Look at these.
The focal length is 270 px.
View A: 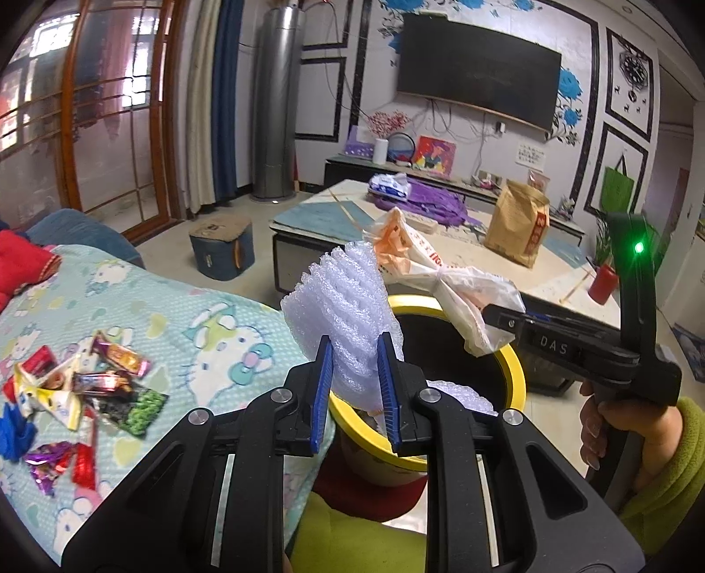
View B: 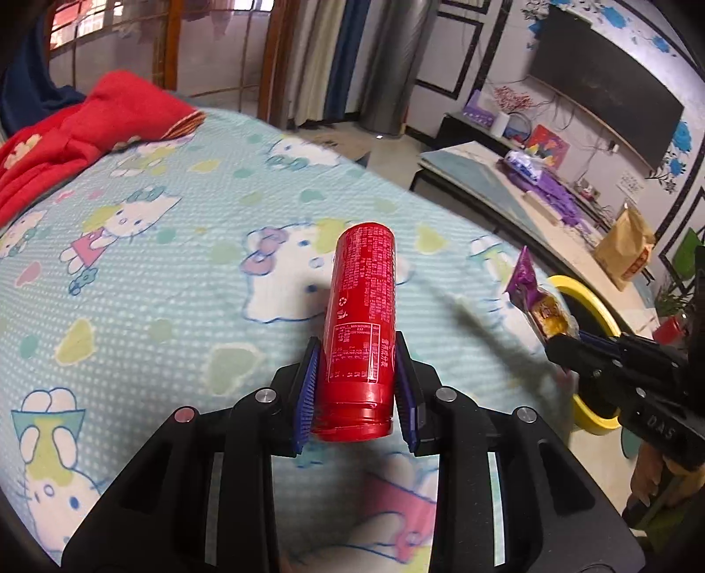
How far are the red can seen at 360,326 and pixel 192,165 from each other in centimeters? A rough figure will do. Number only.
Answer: 27
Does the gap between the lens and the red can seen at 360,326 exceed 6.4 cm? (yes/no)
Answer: yes
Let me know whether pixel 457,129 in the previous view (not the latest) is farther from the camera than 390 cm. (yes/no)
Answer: no
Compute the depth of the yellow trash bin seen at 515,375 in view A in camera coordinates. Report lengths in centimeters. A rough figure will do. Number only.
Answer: 31
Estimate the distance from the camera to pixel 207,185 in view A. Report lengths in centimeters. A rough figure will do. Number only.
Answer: 176
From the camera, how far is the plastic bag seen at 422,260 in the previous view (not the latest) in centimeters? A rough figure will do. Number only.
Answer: 25
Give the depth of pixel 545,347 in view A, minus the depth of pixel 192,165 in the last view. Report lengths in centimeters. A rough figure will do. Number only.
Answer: -11
